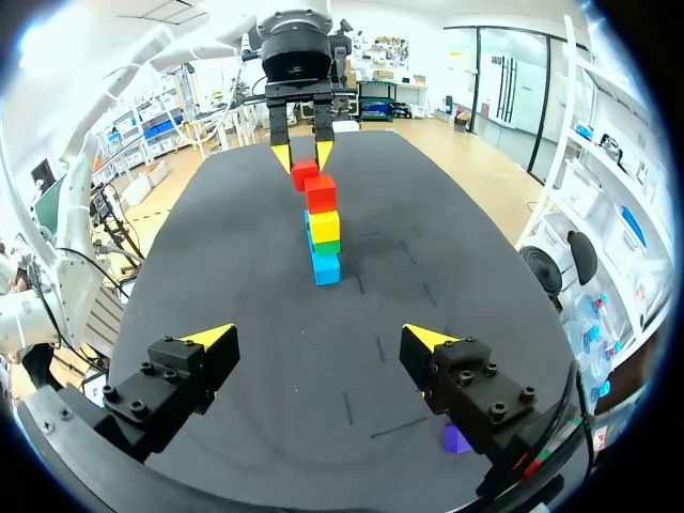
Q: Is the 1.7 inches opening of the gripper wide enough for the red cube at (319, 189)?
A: Yes
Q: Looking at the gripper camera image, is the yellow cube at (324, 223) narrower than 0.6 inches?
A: No
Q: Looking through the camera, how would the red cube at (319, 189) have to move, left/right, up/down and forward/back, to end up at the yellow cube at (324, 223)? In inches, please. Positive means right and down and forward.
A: (0.2, 1.3, 0.6)
